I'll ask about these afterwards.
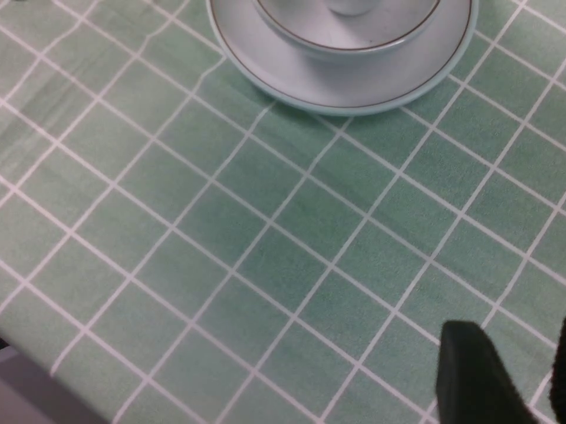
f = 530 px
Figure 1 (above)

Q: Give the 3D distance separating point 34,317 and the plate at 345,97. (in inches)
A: ~9.3in
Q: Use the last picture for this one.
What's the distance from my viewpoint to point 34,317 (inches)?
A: ~13.2in
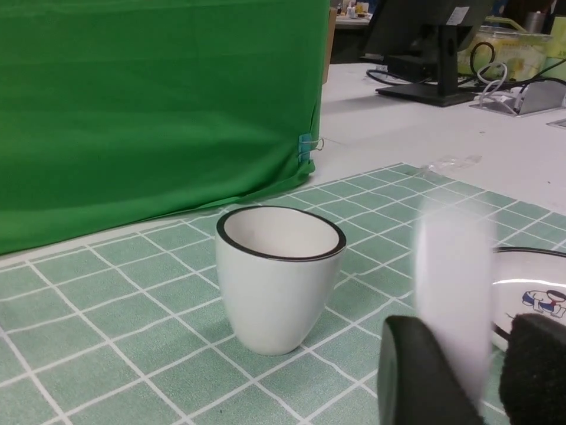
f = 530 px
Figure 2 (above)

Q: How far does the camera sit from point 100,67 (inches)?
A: ~16.4in
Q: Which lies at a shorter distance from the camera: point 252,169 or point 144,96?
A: Point 144,96
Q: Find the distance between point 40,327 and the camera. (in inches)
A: ~12.8in
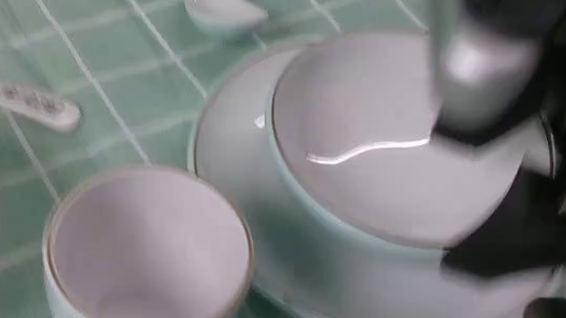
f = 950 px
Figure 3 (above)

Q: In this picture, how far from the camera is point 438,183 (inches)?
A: ~18.6in
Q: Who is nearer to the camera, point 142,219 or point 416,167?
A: Point 142,219
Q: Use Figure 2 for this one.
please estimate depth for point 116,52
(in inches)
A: ~16.6in
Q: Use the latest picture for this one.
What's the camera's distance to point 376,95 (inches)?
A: ~19.4in
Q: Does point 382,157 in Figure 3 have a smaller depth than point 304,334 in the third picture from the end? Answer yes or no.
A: No
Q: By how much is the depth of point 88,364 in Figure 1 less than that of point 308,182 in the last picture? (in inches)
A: 3.4in
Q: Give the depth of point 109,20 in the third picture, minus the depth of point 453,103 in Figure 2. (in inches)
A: -27.8in
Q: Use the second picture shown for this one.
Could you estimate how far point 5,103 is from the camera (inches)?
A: ~14.8in
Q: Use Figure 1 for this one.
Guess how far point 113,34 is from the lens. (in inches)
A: ~15.1in
